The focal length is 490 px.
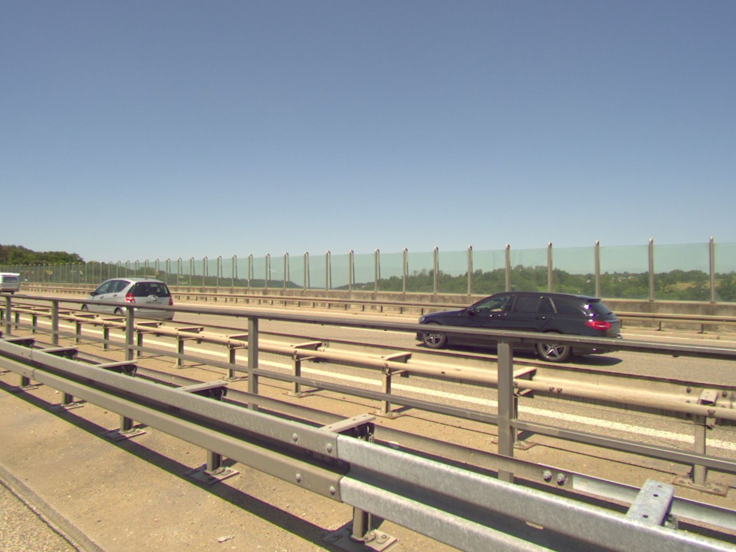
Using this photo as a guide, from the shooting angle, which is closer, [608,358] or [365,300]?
[608,358]

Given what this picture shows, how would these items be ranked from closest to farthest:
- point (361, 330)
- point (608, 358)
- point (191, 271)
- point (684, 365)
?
point (684, 365)
point (608, 358)
point (361, 330)
point (191, 271)

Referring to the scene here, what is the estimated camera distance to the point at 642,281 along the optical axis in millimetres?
21096

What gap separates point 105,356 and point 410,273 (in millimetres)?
20558

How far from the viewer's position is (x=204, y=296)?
40.4 feet

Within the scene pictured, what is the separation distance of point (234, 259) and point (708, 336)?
32.8 meters

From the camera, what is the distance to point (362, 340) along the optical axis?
546 inches

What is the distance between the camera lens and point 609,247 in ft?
71.5

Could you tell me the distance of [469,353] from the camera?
11754 millimetres

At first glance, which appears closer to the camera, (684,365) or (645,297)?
(684,365)

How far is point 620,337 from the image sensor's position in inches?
387

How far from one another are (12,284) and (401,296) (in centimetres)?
4158

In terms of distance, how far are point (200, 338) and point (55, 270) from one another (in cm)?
6597

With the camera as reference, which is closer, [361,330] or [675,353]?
[675,353]

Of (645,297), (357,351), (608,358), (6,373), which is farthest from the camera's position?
(645,297)

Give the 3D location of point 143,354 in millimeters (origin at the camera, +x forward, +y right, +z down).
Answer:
(9190, -4297, 1458)

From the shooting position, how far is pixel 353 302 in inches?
1127

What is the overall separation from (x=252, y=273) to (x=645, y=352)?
1183 inches

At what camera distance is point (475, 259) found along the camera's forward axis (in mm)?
25473

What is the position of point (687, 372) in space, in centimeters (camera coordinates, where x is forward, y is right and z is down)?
(974, 600, 176)

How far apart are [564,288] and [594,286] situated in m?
1.25

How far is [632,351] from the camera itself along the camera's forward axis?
31.5 ft

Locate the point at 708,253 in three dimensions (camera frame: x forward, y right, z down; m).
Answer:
(19.72, 12.97, -0.86)
